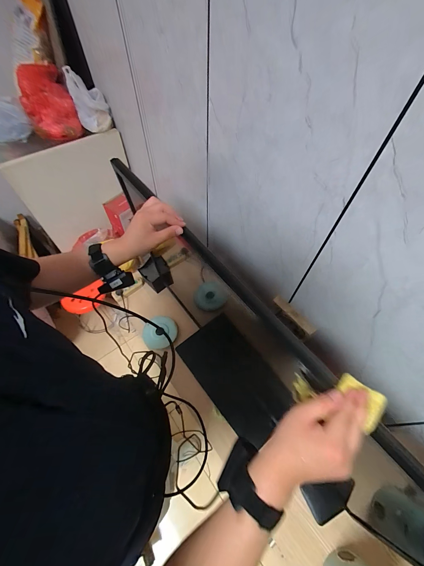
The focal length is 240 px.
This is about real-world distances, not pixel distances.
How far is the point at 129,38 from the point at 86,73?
454 millimetres

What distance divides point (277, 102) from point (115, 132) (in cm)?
104.7

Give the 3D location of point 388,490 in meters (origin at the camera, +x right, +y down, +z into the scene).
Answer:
(0.546, 0.644, 0.748)

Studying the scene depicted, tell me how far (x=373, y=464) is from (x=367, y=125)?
3.254 ft

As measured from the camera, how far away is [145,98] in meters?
1.00

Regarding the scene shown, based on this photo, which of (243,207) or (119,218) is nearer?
(243,207)

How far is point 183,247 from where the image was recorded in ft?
4.29

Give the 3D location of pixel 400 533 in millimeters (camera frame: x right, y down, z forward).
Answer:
(527, 699, 674)

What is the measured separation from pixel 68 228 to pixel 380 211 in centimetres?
142.3

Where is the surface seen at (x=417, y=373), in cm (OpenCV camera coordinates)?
(42.7, 18.7, 50.0)

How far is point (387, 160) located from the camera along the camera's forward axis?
1.139ft

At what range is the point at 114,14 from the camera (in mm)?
800

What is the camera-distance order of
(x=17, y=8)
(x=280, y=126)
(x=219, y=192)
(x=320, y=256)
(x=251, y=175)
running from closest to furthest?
(x=280, y=126) → (x=320, y=256) → (x=251, y=175) → (x=219, y=192) → (x=17, y=8)

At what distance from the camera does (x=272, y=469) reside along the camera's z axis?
0.29m

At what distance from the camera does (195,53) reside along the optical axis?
673mm

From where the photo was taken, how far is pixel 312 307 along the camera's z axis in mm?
660

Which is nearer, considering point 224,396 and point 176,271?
point 224,396

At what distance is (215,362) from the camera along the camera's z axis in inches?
41.06

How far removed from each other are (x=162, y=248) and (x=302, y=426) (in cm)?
114.6

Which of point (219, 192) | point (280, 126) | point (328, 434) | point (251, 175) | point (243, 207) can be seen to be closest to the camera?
point (328, 434)

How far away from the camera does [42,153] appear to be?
1.17 meters

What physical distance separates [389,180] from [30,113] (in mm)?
1473

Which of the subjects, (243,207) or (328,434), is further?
(243,207)
